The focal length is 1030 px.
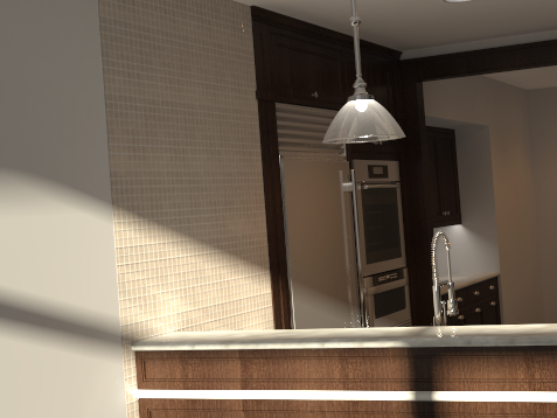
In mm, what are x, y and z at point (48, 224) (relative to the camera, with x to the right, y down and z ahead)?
(-805, 54, 3662)

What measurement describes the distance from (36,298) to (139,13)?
4.31 feet

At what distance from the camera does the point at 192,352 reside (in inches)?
155

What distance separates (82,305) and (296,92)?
6.98 feet

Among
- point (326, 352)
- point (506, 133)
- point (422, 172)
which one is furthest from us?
point (506, 133)

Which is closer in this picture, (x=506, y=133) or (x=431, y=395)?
(x=431, y=395)

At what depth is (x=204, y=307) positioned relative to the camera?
4.55 m

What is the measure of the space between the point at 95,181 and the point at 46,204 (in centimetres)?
30

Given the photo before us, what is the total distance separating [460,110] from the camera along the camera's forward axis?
805cm

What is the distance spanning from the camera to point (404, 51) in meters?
7.01

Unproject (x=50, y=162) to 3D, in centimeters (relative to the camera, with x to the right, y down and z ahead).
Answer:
(-80, -16, 369)

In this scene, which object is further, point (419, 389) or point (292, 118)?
point (292, 118)

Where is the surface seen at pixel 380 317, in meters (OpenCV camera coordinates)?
(0.62, 0.66, 6.30)

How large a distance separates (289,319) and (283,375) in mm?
1481

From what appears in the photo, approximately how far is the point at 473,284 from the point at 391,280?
5.74 ft

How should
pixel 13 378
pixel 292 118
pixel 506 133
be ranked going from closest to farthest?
pixel 13 378 → pixel 292 118 → pixel 506 133

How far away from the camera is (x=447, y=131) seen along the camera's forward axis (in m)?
8.72

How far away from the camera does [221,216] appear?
472 cm

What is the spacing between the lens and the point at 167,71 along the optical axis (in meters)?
4.41

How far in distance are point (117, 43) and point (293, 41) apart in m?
1.62

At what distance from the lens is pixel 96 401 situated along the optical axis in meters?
3.84

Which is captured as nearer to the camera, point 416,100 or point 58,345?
point 58,345

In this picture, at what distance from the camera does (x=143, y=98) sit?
4.23 metres
